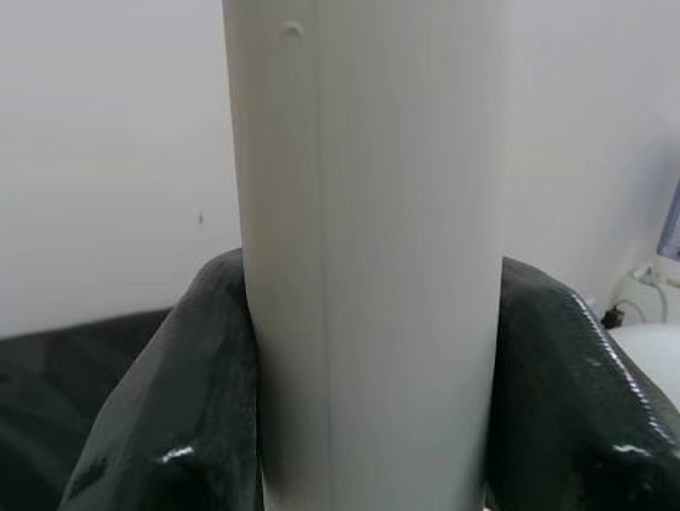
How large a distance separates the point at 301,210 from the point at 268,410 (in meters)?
0.028

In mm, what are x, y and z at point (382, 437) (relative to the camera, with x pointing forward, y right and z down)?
(70, 5, 22)

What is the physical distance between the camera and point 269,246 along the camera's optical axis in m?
0.069

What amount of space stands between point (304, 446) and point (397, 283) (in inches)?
0.99

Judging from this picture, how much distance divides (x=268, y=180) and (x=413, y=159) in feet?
0.054

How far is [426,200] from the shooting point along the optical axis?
0.063 metres

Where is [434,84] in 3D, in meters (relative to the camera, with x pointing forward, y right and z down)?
(0.061, 0.010, -0.018)

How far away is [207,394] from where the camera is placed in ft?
0.197

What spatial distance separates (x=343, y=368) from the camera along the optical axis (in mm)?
68

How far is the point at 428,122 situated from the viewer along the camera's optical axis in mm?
61

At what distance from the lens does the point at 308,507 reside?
0.078m

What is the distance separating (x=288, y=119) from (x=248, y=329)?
0.027 meters

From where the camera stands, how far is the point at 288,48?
61mm

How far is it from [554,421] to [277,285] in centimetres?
3.3

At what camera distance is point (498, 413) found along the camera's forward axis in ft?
0.248

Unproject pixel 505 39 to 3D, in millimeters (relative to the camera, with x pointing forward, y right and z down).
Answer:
(65, 18, -24)

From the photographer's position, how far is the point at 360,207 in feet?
0.207
